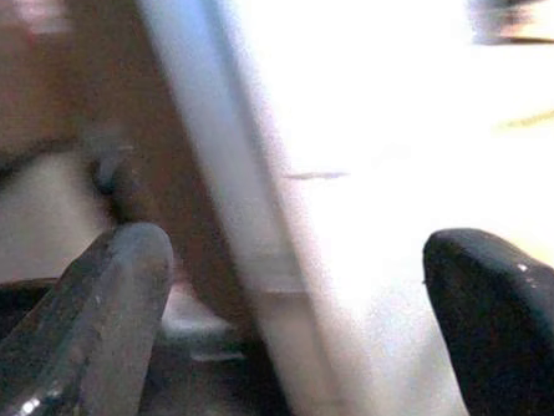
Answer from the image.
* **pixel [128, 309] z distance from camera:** 3.0 inches.
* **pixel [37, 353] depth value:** 2.4 inches.
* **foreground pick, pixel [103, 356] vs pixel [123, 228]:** Pixel [103, 356].
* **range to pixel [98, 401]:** 2.6 inches.
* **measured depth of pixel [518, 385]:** 2.8 inches.
